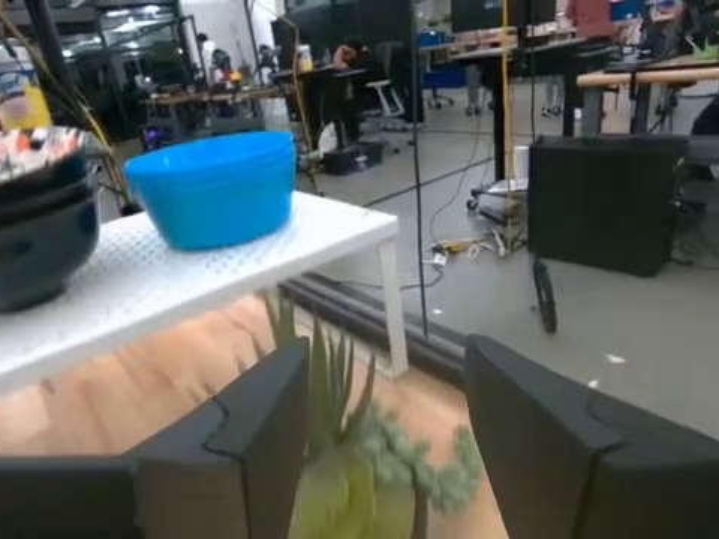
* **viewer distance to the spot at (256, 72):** 5.33 m
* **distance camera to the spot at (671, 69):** 2.24 m
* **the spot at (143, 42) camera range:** 5.08 m
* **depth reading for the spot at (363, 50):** 5.24 m
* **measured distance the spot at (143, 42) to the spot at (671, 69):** 4.92 m
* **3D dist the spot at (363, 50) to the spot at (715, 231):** 3.90 m
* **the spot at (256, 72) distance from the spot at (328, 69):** 0.92 m
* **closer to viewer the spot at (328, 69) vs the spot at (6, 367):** the spot at (6, 367)
